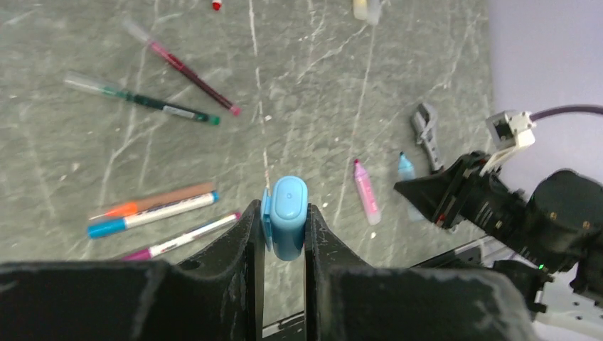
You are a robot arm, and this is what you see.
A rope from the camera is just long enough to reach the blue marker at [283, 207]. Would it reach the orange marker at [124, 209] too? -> no
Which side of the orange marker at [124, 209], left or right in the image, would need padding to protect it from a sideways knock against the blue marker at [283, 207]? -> right
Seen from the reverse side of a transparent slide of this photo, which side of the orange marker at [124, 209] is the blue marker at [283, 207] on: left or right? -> left
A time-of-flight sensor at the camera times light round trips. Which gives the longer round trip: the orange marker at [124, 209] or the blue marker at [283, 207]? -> the orange marker
